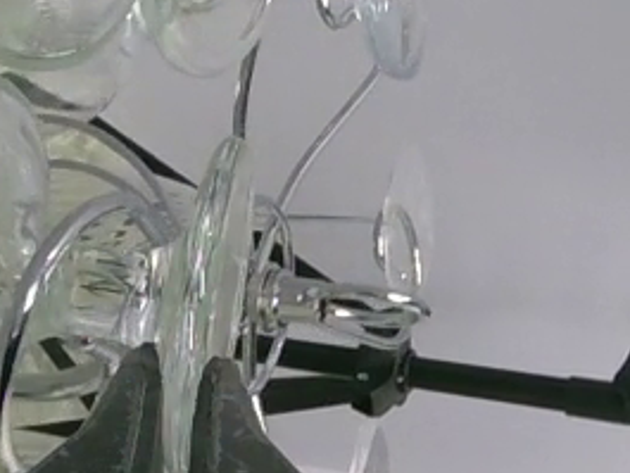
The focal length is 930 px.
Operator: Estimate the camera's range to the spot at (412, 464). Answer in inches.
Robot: I'd estimate 43.5 inches.
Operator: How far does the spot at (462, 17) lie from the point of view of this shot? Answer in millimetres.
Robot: 594 millimetres.
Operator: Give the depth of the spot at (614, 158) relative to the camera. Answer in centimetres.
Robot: It's roughly 65.7 centimetres from the lens.
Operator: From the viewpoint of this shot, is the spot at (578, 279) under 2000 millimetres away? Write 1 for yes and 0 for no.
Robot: 1
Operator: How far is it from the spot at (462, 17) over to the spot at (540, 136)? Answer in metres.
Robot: About 0.113 metres apart.
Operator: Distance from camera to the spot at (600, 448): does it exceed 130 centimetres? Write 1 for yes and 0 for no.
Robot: 0
